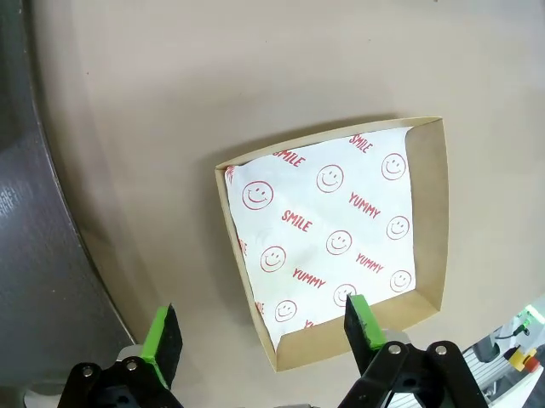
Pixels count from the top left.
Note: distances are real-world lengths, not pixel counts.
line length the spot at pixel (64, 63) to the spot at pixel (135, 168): 8 cm
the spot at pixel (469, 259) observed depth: 24 cm
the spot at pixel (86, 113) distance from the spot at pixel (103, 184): 4 cm
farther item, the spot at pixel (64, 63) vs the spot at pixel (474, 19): the spot at pixel (474, 19)
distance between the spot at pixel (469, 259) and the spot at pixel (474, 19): 21 cm
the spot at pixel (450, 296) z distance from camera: 25 cm
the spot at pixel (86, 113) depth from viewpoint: 15 cm
